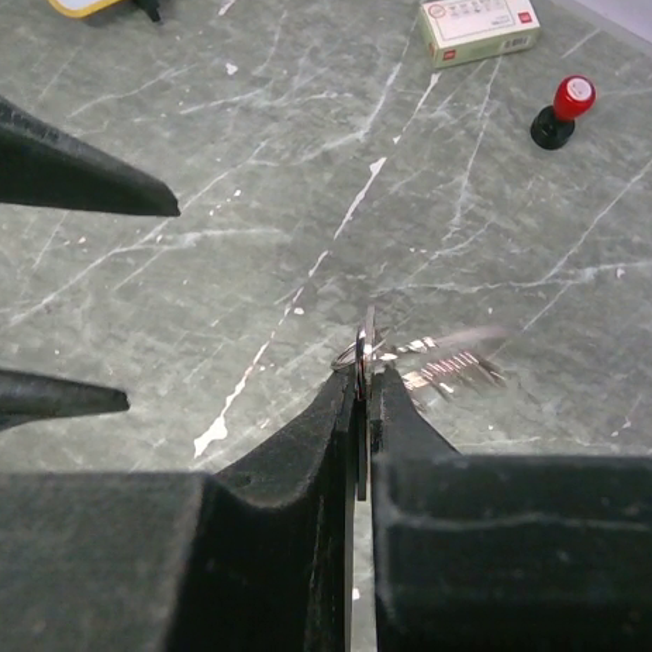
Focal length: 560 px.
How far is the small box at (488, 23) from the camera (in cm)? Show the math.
Real span: about 11.6 cm
Opposite edges: (423, 38), (533, 13)
Span in pixels = sqrt((533 - 423)^2 + (38 - 13)^2) = 113 px
Depth = focal length * real span / span in pixels = 560 * 11.6 / 113 = 57.5 cm
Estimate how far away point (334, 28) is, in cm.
57.7
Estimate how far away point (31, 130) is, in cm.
14.3
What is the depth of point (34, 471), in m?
0.448
